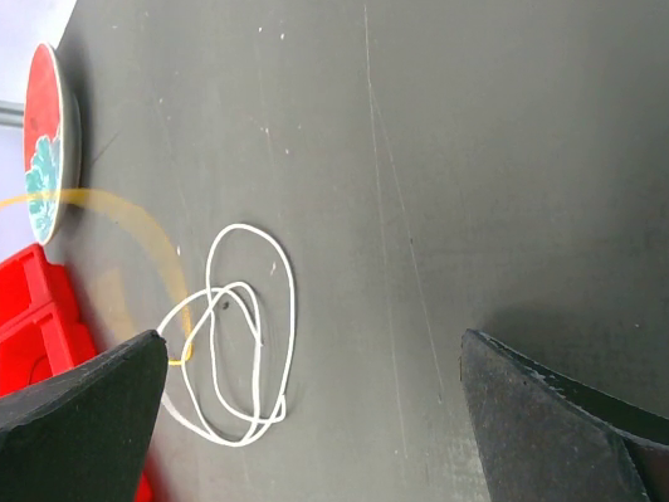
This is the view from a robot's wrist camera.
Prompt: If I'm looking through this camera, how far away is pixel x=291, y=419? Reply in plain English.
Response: The camera sees pixel x=291, y=419 at a depth of 0.225m.

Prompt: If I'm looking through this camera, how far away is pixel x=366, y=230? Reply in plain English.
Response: The camera sees pixel x=366, y=230 at a depth of 0.187m.

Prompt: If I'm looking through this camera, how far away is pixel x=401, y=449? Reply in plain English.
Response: The camera sees pixel x=401, y=449 at a depth of 0.173m.

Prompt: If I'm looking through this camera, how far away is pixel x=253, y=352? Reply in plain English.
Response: The camera sees pixel x=253, y=352 at a depth of 0.250m.

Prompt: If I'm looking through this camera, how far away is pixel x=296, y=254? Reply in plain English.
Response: The camera sees pixel x=296, y=254 at a depth of 0.222m.

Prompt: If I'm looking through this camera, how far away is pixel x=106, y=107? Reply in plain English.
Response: The camera sees pixel x=106, y=107 at a depth of 0.442m.

